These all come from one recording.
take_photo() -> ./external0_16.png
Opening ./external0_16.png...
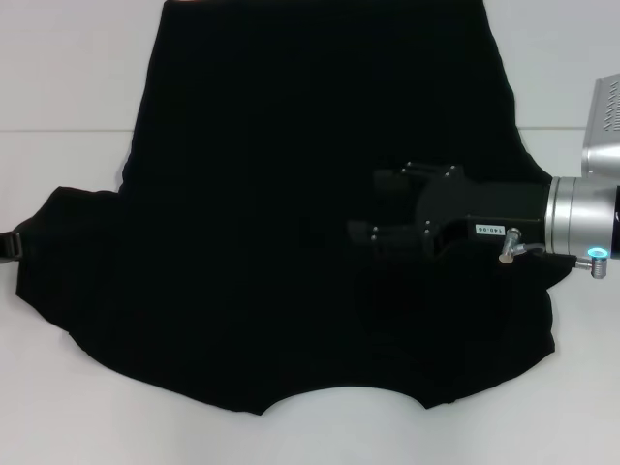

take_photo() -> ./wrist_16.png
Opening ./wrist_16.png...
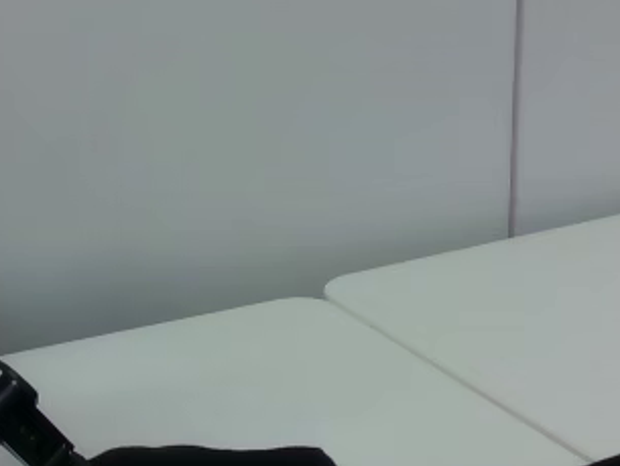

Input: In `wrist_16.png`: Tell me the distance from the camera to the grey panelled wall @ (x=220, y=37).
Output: roughly 80.5 centimetres
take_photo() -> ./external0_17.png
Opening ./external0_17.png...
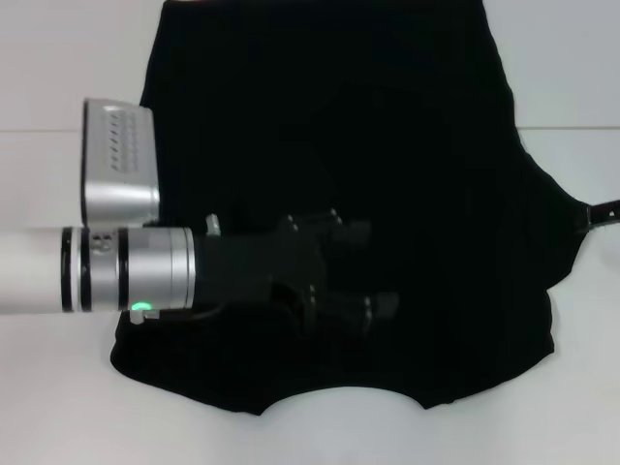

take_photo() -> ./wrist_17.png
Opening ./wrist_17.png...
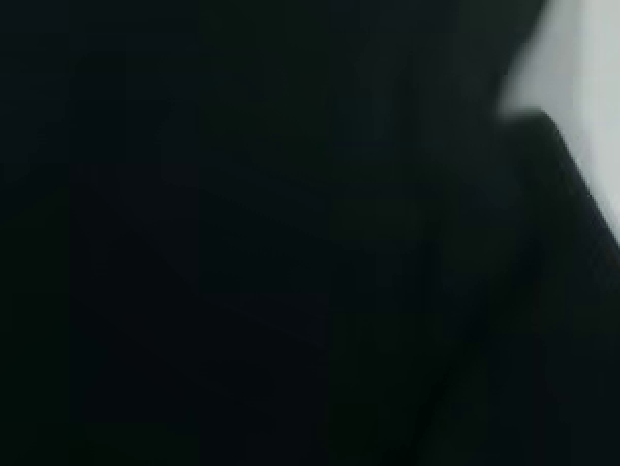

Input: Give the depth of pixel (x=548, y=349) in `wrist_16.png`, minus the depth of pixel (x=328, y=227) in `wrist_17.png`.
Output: 38.6 centimetres
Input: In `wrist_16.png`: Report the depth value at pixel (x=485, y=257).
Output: roughly 87.1 centimetres
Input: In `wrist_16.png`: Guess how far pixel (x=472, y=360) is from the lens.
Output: roughly 70.5 centimetres
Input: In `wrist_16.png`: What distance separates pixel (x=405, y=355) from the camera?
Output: roughly 71.5 centimetres
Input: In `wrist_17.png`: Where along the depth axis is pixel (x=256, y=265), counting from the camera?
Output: roughly 33.1 centimetres
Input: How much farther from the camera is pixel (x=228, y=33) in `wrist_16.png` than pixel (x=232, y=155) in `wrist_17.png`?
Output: 45.5 centimetres
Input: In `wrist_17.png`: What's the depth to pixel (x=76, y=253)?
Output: roughly 34.9 centimetres
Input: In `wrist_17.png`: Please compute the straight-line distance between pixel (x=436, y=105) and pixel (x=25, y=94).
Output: roughly 13.2 centimetres
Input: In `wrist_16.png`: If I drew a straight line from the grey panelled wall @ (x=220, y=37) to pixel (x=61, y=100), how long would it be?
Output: roughly 11.2 centimetres
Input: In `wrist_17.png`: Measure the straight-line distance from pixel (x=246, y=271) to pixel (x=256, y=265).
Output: roughly 0.3 centimetres
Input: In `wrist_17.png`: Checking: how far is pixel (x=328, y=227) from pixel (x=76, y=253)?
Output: roughly 7.4 centimetres
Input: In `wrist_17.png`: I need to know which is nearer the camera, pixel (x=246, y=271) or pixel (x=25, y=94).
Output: pixel (x=246, y=271)
